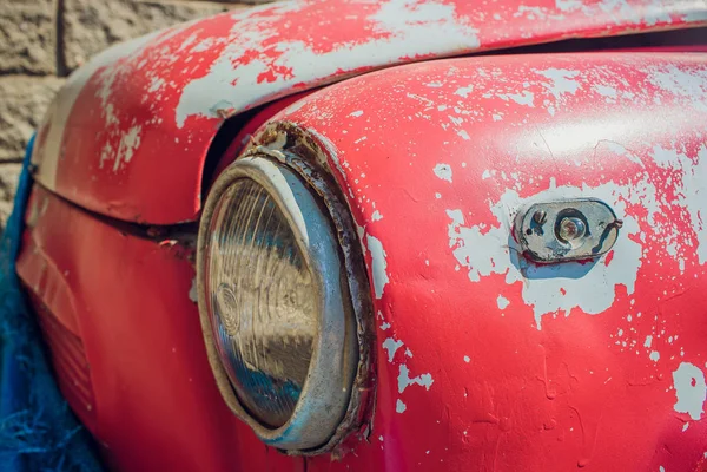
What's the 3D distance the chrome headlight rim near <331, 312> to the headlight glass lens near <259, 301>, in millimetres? 78 mm.
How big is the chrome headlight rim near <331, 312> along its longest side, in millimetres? 183 mm.
